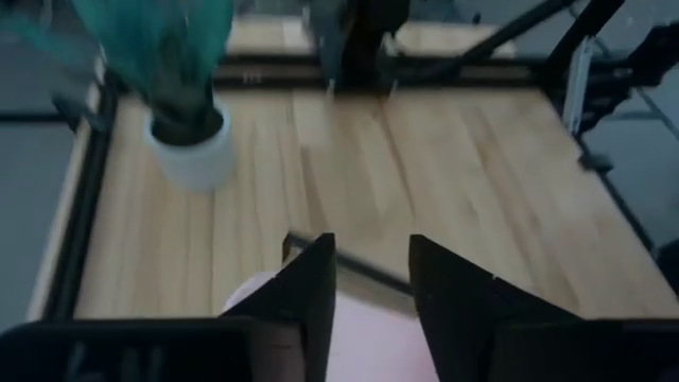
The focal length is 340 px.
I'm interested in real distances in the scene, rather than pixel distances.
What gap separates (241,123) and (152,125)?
0.140 metres

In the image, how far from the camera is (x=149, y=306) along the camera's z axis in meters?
0.346

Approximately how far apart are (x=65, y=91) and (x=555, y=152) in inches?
29.02

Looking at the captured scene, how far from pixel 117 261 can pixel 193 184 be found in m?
0.116

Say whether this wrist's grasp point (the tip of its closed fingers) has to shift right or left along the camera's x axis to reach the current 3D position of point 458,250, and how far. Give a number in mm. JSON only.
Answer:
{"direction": "right", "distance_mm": 141}

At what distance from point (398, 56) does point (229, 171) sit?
0.368 m

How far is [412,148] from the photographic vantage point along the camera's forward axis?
52.3 cm

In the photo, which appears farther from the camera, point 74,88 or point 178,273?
point 74,88

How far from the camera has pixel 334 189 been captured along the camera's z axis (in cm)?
46.1

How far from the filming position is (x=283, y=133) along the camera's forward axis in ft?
1.635

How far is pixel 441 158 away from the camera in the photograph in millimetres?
523

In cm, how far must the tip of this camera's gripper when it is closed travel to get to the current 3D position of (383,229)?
33.4

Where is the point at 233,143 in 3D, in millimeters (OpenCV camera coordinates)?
(-139, -66, 445)

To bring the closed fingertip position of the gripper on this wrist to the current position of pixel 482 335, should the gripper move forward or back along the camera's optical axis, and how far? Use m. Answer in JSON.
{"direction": "back", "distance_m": 0.047}

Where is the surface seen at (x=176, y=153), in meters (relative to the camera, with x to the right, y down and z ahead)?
(-0.178, -0.044, 0.369)

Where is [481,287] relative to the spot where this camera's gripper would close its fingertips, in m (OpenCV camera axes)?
(0.018, 0.000, -0.040)

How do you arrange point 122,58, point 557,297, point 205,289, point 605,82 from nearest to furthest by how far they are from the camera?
1. point 122,58
2. point 205,289
3. point 557,297
4. point 605,82

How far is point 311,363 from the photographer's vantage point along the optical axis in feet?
0.225

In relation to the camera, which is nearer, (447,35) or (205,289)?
(205,289)

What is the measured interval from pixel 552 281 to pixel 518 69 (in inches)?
16.74

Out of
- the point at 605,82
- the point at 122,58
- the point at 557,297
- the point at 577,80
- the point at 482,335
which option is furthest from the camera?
the point at 605,82

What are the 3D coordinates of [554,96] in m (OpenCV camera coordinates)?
(0.401, -0.185, 0.642)

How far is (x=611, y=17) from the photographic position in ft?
1.869

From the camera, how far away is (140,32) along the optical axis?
287 millimetres

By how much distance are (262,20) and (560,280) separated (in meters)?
0.637

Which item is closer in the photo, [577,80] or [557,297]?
[557,297]

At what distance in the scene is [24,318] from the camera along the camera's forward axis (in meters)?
0.328
